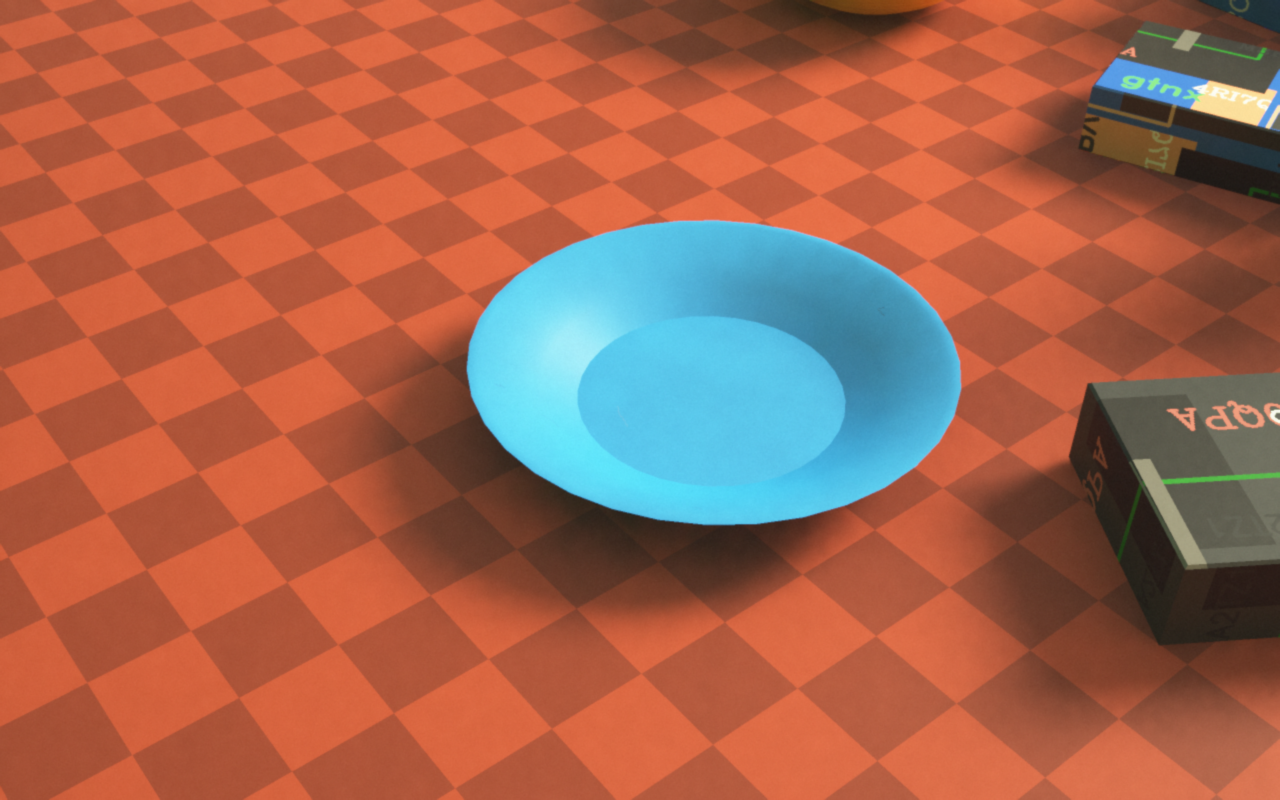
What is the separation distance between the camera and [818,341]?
0.46 meters

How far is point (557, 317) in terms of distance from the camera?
18.11 inches

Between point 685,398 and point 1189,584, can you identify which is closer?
point 1189,584

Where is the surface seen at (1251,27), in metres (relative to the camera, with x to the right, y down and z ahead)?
(0.278, -0.169, 0.654)

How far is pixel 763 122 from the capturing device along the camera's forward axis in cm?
58.4

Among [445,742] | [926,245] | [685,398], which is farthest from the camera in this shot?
[926,245]

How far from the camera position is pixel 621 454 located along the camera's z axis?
1.384 ft

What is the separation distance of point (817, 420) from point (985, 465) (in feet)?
0.17

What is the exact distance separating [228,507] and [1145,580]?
9.93 inches

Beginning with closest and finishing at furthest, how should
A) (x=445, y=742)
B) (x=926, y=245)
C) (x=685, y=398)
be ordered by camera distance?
1. (x=445, y=742)
2. (x=685, y=398)
3. (x=926, y=245)

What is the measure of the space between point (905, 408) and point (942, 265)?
100 millimetres

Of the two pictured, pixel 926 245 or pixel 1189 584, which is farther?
pixel 926 245

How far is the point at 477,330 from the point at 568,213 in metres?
0.10

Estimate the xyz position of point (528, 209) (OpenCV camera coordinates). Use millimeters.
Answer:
(-41, -71, 533)

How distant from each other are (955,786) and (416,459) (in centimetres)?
18.1

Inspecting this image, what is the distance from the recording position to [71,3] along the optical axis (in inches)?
26.38

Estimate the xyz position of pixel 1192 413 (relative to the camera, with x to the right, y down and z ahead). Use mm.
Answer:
(152, 4, 397)

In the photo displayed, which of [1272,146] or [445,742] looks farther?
[1272,146]

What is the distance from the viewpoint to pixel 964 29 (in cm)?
65.2

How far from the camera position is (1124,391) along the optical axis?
405 millimetres

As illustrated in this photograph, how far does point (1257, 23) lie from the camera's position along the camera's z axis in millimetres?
655

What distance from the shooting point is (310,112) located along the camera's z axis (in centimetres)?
59.0

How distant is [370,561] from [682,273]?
151 millimetres
